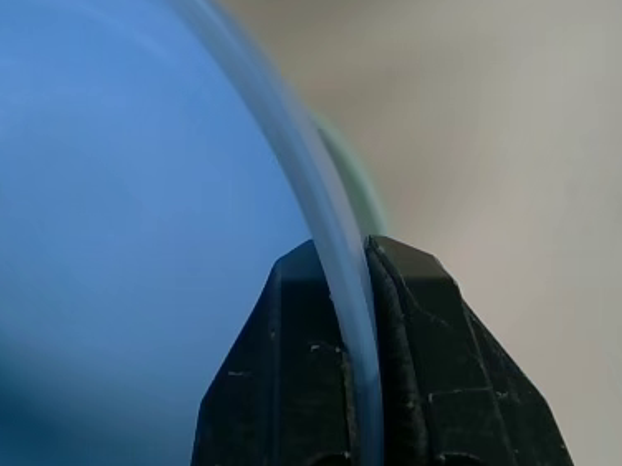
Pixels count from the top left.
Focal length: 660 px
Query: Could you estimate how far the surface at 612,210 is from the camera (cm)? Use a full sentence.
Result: The distance from the camera to the surface at 612,210 is 22 cm.
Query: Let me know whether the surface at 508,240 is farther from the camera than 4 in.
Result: Yes.
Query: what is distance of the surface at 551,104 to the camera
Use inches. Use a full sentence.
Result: The camera sees the surface at 551,104 at a depth of 9 in.
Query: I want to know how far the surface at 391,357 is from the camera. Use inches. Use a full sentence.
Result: The distance from the camera to the surface at 391,357 is 3 in.
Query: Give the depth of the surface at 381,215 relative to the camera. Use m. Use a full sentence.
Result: Relative to the camera, the surface at 381,215 sits at a depth of 0.22 m.
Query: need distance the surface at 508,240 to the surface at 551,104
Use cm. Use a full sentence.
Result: The surface at 508,240 and the surface at 551,104 are 5 cm apart.
